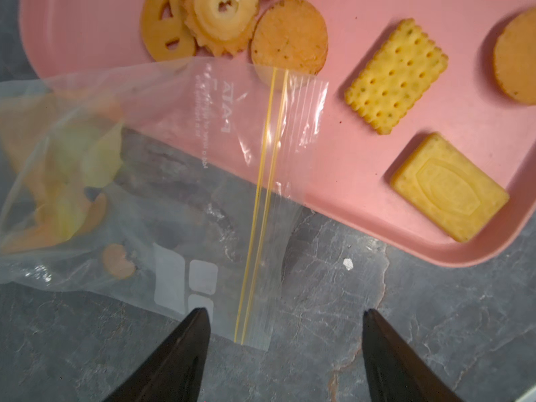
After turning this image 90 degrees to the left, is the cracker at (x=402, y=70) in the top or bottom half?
top
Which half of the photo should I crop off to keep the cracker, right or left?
left
